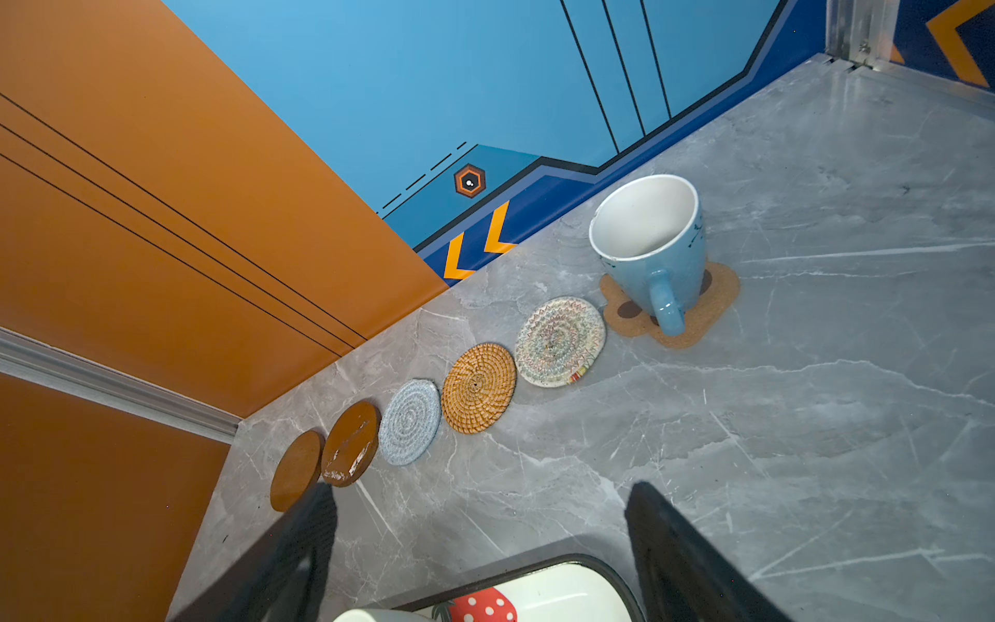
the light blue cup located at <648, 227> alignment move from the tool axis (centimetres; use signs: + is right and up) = [15, 0]
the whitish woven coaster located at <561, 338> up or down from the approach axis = down
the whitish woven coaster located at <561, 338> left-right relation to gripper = right
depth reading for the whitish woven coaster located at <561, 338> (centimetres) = 39
